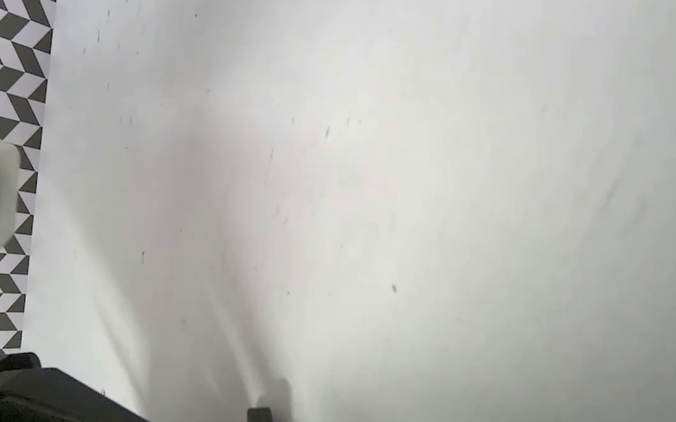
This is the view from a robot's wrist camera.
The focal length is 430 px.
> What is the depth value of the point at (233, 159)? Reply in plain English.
Seen from the camera, the point at (233, 159) lies at a depth of 13.1cm.
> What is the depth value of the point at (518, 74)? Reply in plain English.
Seen from the camera, the point at (518, 74) lies at a depth of 7.6cm.
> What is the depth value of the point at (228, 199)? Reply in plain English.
Seen from the camera, the point at (228, 199) lies at a depth of 13.1cm.
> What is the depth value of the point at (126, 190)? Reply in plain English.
Seen from the camera, the point at (126, 190) lies at a depth of 20.3cm.
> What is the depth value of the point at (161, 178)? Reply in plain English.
Seen from the camera, the point at (161, 178) lies at a depth of 17.3cm.
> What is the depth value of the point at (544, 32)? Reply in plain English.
Seen from the camera, the point at (544, 32) lies at a depth of 7.4cm.
